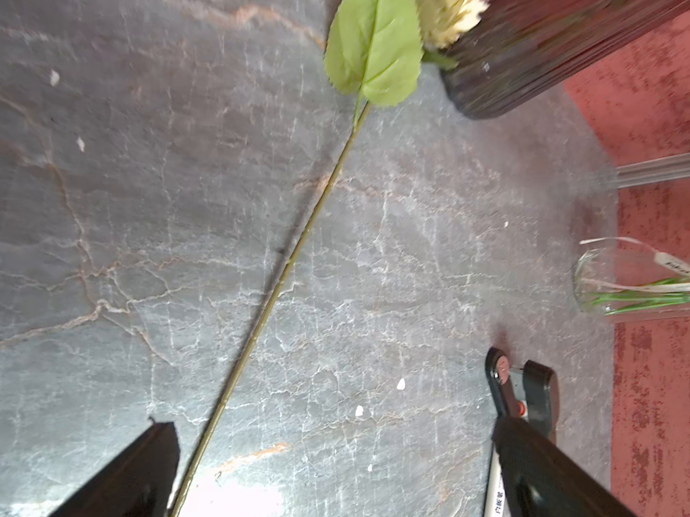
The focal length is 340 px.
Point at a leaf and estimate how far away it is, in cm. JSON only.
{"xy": [373, 54], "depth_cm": 24.4}
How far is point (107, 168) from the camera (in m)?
0.165
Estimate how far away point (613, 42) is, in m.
0.263
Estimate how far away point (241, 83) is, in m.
0.211
